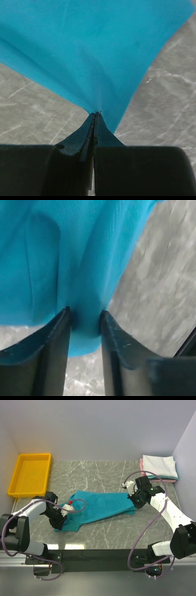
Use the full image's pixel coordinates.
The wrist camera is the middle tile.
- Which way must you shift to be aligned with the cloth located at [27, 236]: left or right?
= left
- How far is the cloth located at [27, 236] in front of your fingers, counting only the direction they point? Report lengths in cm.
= 2.1
